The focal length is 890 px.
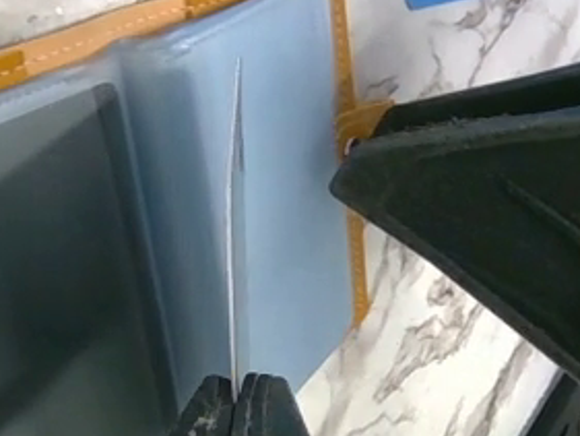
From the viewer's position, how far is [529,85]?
0.714ft

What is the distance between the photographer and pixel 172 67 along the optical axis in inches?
6.60

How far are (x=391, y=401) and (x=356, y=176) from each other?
0.123 metres

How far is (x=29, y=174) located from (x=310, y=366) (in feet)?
0.329

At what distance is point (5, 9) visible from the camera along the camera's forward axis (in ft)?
0.501

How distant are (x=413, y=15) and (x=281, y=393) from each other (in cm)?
16.4

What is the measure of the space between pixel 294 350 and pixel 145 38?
85mm

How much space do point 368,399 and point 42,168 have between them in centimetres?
16.0

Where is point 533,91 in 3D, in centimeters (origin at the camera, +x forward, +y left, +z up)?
(21.7, -5.8, 3.0)

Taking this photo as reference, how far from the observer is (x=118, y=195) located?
16.9 cm

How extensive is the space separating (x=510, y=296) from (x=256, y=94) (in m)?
0.069

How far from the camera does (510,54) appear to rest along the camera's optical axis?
1.076 feet

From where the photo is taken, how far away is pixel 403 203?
19.6cm

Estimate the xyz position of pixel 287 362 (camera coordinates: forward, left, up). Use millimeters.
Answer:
(215, 1, -35)

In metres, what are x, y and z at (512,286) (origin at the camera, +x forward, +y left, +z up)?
(0.192, -0.048, -0.015)

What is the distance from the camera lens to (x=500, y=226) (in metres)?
0.189

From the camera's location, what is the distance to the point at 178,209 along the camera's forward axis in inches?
6.93

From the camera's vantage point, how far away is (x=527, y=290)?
0.625 feet
